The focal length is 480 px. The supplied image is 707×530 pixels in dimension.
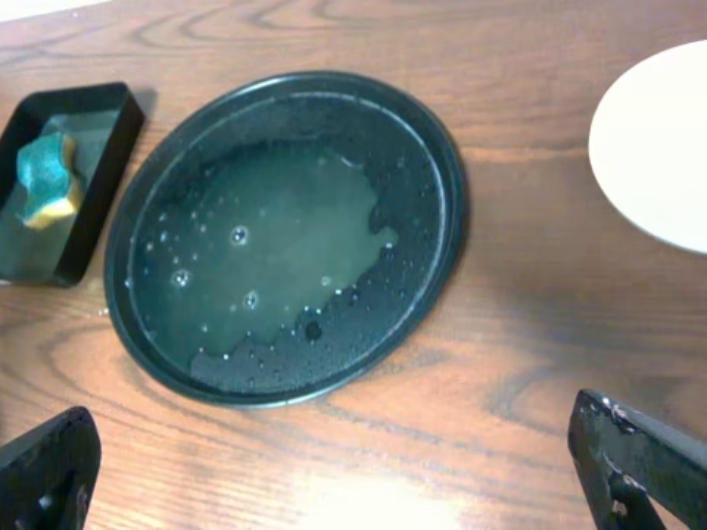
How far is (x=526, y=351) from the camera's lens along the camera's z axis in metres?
0.37

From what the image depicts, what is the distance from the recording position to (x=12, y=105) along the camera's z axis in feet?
2.20

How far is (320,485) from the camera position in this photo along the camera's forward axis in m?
0.36

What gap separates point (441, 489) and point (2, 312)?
0.50 metres

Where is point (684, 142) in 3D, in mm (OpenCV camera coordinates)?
(264, -99, 398)

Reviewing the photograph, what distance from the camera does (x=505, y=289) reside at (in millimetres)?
388

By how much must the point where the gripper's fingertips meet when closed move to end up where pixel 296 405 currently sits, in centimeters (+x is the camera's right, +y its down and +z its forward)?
(-4.0, 8.0, 29.4)

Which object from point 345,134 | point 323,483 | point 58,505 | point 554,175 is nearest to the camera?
point 58,505

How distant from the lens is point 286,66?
55.9cm

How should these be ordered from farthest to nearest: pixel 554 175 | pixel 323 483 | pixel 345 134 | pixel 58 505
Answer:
1. pixel 345 134
2. pixel 554 175
3. pixel 323 483
4. pixel 58 505

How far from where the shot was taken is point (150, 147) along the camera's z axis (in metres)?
0.56

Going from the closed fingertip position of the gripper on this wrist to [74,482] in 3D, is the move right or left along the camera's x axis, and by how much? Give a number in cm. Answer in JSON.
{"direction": "left", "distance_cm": 4.4}

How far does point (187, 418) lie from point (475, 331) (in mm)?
253

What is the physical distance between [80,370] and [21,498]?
445 mm

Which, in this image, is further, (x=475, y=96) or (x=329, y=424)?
(x=475, y=96)

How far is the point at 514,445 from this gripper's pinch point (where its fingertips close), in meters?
0.29

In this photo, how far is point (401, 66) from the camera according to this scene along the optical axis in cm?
51.4

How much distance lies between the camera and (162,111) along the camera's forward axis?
58.1 centimetres

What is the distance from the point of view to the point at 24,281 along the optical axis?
489 mm

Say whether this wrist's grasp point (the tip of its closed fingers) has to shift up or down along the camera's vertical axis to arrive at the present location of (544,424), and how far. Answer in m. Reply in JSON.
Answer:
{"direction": "down", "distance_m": 0.077}

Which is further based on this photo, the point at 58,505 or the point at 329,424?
the point at 329,424

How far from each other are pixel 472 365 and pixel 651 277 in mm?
147

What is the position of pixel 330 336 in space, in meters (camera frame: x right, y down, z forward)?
(-0.020, 0.060, 0.401)

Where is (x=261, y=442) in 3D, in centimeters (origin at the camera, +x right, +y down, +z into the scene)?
(-7.5, 14.4, 38.3)

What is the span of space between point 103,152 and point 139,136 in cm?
6.4

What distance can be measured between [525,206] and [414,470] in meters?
0.23
